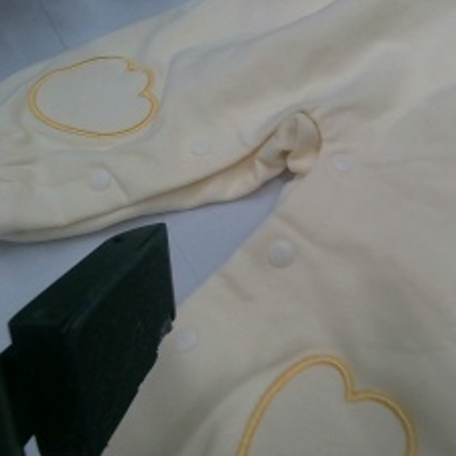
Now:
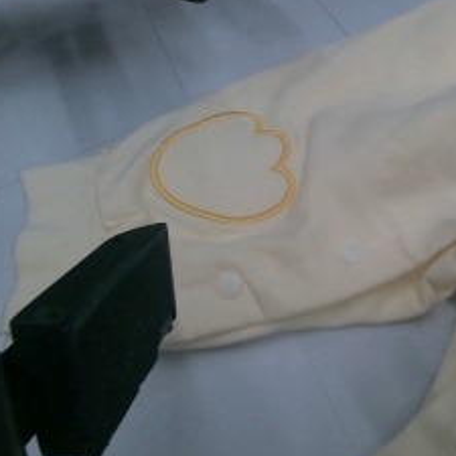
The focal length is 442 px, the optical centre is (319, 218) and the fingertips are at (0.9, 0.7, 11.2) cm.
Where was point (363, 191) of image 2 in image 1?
[211, 101]
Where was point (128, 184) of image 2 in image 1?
[7, 111]
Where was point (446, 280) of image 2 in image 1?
[271, 155]
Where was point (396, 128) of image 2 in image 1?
[236, 54]
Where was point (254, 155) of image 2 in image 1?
[123, 86]
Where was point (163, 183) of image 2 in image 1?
[41, 110]
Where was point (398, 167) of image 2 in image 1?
[236, 79]
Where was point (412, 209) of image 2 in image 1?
[249, 111]
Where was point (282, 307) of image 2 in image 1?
[144, 189]
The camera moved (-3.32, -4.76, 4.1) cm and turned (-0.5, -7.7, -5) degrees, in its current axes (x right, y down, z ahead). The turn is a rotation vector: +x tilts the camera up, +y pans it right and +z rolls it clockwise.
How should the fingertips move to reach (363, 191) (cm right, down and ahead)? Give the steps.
Match in image 1: (211, 101)
Lens distortion: small
Corrected for the turn = (211, 101) rotated by (0.5, 7.7, 5) degrees = (283, 93)
Shift in y = 93 - 191 = -98 px
Pixels from centre = 93 - 218 = -125 px
Depth = (focal length * move down - pixels from centre * move ahead) / shift = (442 * (-4.76) - (-125) * 4.1) / (-98) = (-2103.92 - (-512.5)) / (-98) = -1591.42 / (-98) = 16.2 cm
Right of the camera = (x - centre x) * depth / focal length = (363 - 319) * 16.2 / 442 = 1.6 cm
Down from the camera = (y - centre y) * depth / focal length = (191 - 218) * 16.2 / 442 = -1.0 cm
Offset = (right, down, depth) - fingertips = (1.6, -1.0, 16.2) - (0.9, 0.7, 11.2) = (0.7, -1.7, 5.0) cm
Between the fingers? no
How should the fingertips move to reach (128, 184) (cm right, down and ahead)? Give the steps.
Match in image 1: (7, 111)
Lens distortion: small
Corrected for the turn = (7, 111) rotated by (0.5, 7.7, 5) degrees = (98, 93)
Shift in y = 93 - 184 = -91 px
Pixels from centre = 93 - 218 = -125 px
Depth = (focal length * move down - pixels from centre * move ahead) / shift = (442 * (-4.76) - (-125) * 4.1) / (-91) = (-2103.92 - (-512.5)) / (-91) = -1591.42 / (-91) = 17.5 cm
Right of the camera = (x - centre x) * depth / focal length = (128 - 319) * 17.5 / 442 = -7.6 cm
Down from the camera = (y - centre y) * depth / focal length = (184 - 218) * 17.5 / 442 = -1.3 cm
Offset = (right, down, depth) - fingertips = (-7.6, -1.3, 17.5) - (0.9, 0.7, 11.2) = (-8.5, -2.0, 6.3) cm
Between the fingers? no
